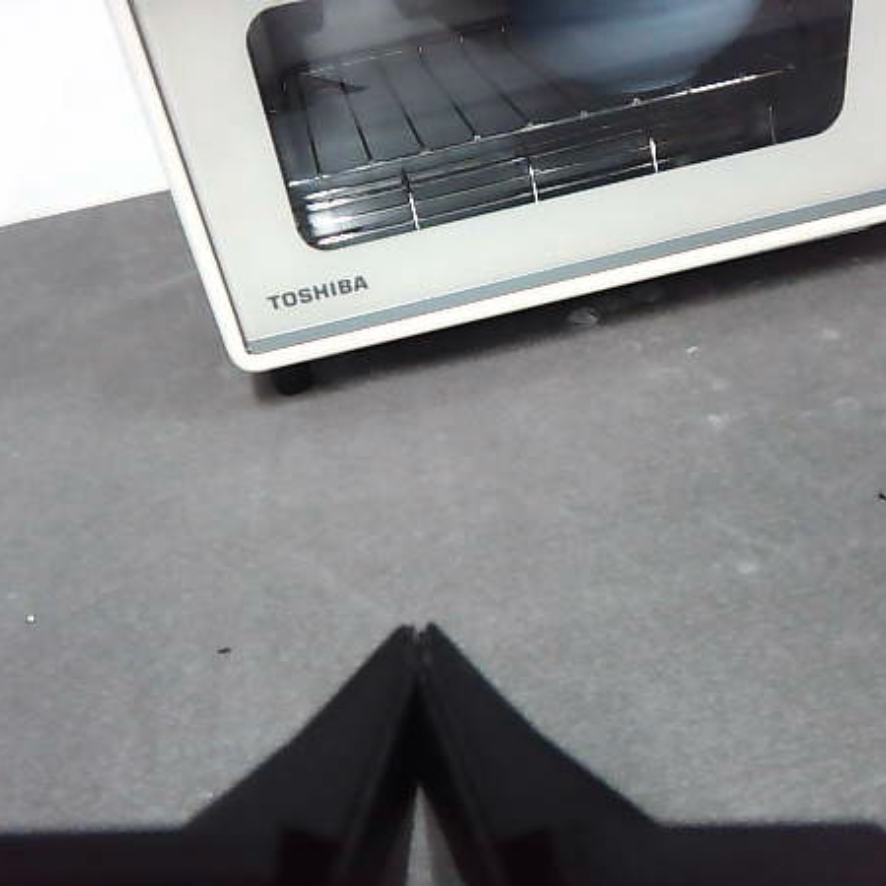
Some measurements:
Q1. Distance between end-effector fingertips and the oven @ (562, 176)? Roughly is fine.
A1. ~27 cm

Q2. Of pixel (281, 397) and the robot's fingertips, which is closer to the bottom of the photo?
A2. the robot's fingertips

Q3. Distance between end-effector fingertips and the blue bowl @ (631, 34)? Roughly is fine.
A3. ~28 cm

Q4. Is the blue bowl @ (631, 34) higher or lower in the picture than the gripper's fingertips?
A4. higher

